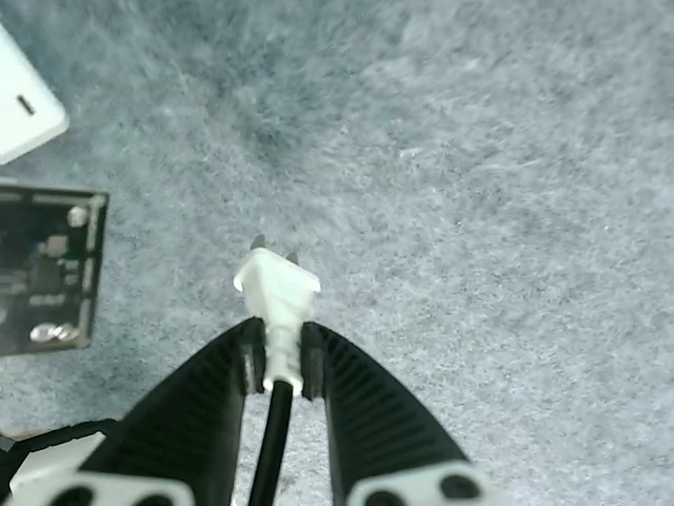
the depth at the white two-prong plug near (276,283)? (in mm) 137 mm or so.
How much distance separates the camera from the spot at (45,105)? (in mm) 169 mm.
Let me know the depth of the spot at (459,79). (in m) That's 0.16 m.
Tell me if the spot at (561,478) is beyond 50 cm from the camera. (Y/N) N
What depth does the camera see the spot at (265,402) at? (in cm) 24 cm.
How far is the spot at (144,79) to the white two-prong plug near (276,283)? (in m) Close to 0.09 m.
